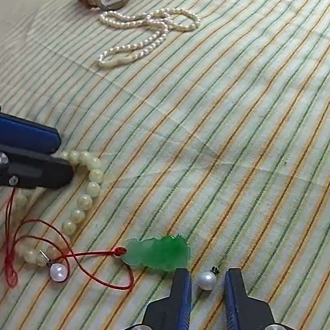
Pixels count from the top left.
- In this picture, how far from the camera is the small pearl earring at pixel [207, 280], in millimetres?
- The small pearl earring at pixel [207, 280] sits about 119 millimetres away.
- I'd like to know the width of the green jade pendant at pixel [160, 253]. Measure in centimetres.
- 1.5 centimetres, roughly.
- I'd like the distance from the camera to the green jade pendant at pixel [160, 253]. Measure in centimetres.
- It's 12.5 centimetres away.
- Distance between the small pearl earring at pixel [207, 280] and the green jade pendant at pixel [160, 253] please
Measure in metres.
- They're about 0.024 metres apart.
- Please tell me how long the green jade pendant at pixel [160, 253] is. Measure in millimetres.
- I'd put the green jade pendant at pixel [160, 253] at 31 millimetres.
